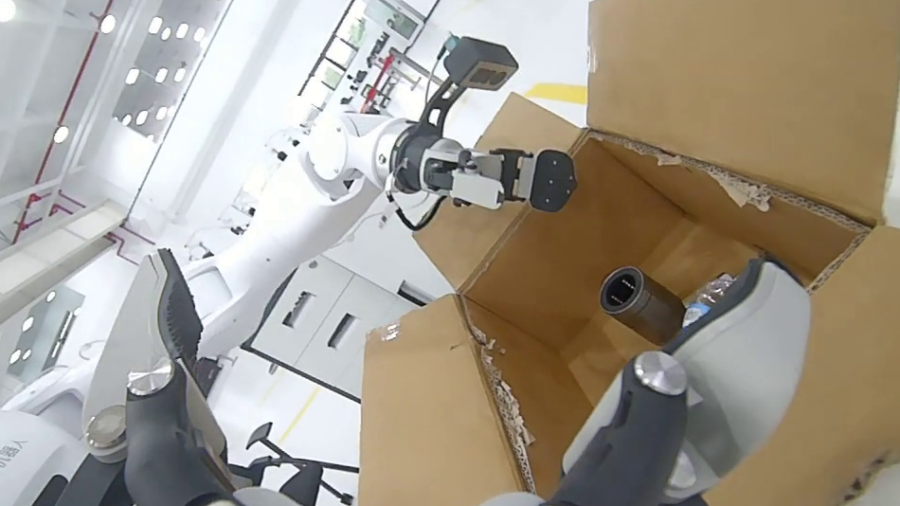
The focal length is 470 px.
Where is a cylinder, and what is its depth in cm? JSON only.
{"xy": [636, 299], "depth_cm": 41.5}
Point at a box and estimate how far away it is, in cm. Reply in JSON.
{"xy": [750, 39], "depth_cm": 23.9}
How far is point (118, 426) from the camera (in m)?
0.083
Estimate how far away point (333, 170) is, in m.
0.518
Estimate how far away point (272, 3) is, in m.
5.463
